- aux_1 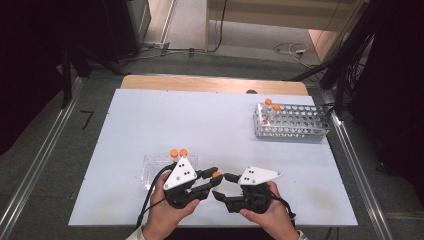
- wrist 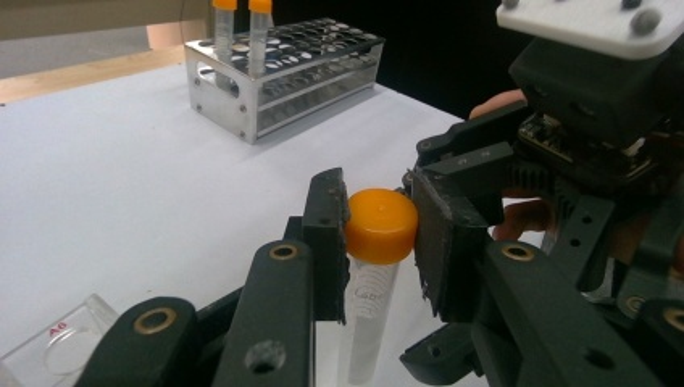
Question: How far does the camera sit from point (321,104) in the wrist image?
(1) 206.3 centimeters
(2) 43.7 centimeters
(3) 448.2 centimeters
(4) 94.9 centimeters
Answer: 2

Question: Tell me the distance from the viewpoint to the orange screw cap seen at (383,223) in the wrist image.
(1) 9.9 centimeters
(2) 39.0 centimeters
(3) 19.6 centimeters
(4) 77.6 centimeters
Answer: 1

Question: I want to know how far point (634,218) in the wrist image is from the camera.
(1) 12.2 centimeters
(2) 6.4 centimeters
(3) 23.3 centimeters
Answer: 1

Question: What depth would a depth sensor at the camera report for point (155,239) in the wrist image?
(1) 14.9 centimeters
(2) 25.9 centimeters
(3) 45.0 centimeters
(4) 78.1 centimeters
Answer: 2

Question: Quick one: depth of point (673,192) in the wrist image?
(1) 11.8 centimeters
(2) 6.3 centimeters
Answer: 1

